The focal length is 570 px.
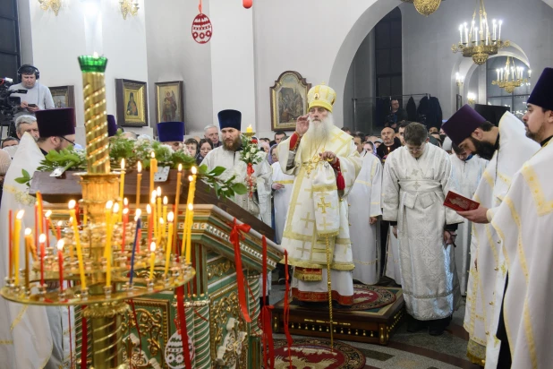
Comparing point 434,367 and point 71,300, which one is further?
point 434,367

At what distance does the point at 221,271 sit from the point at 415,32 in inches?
686

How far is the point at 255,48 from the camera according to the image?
12.0 metres

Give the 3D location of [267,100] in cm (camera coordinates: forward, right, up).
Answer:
(1194, -18, 175)

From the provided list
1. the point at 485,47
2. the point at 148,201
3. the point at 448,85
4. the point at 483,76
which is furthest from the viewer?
the point at 483,76

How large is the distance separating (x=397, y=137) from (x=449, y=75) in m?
9.64

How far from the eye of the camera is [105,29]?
9773mm

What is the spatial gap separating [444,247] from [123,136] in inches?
139

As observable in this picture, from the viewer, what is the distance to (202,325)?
2131 millimetres

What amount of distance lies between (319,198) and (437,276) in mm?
1300

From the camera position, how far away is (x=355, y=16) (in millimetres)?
11102

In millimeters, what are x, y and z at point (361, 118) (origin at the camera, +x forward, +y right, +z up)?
(16797, 2485, 1933)

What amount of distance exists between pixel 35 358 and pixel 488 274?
2.91m

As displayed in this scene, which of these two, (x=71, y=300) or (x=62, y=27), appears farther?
(x=62, y=27)

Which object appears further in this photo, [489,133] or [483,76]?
[483,76]

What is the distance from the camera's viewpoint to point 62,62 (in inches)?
384

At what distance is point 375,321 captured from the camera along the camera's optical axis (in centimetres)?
470

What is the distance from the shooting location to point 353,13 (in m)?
11.1

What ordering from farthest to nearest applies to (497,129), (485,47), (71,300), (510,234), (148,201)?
1. (485,47)
2. (497,129)
3. (510,234)
4. (148,201)
5. (71,300)

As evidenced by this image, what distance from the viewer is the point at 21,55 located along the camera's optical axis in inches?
473

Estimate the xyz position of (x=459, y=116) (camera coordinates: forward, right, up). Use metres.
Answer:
(3.96, 1.27, 0.47)

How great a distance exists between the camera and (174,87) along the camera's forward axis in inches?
517

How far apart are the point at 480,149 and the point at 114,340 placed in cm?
313
